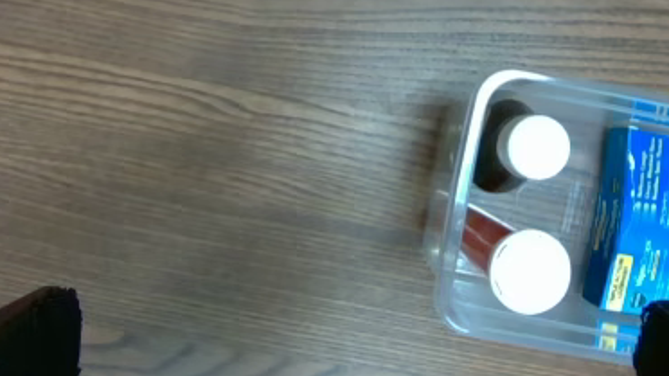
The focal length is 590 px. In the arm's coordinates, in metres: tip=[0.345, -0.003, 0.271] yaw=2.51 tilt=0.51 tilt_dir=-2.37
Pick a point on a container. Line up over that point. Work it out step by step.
Container: pixel (579, 330)
Where the gripper would land: (313, 189)
Offset right in the image ≈ 0.164 m
Offset up in the image ≈ -0.084 m
Image right, in the arm's axes = (cos(yaw), sin(yaw)) = (cos(2.51), sin(2.51)) = (-0.807, 0.590)
Image up, in the arm's axes = (-sin(yaw), cos(yaw)) = (-0.590, -0.807)
Move = offset right * image right + offset up * image up = 0.164 * (-0.807, 0.590) + (-0.084) * (-0.590, -0.807) = (-0.083, 0.165) m
Goal = tip + move = (0.345, -0.003) + (-0.083, 0.165) = (0.262, 0.162) m
Length of the move = sqrt((-0.083)^2 + 0.165^2) = 0.185 m
Lined up before moving (within 0.02 m)? 0.185 >= 0.02, so no
